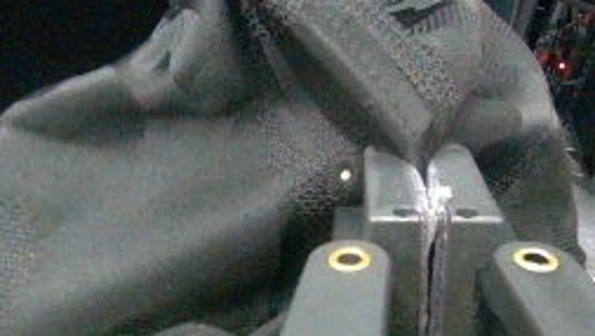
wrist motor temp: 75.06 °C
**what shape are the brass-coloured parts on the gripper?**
They're round, like rings.

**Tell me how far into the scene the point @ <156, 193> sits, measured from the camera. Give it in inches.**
~4.4 inches

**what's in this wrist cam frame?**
A gripper's dark jaws, nearly closed, in front of a dark grey fabric item with mesh patches and a strap-like strip, against a dark background.

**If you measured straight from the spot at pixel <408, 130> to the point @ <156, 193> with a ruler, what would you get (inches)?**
~2.2 inches

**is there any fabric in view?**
Yes, there's dark grey fabric in view.

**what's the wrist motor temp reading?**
The wrist motor temp reads 75.06 °C.

